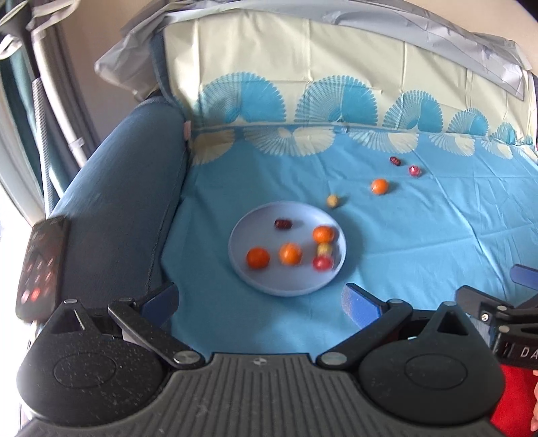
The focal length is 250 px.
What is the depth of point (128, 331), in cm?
7.2
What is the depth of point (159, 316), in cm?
10.9
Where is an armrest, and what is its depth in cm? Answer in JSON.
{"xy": [118, 202], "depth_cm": 34.0}
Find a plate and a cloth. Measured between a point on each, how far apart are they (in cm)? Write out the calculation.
Plate: at (262, 286), depth ≈ 37.7 cm
Cloth: at (404, 255), depth ≈ 40.3 cm
Difference in the image plane ≈ 26.1 cm
Depth difference = 40.3 − 37.7 = 2.6 cm
Total distance = √(difference in the image plane² + depth difference²) = √(26.1² + 2.6²) = 26.2 cm
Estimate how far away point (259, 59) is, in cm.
57.6
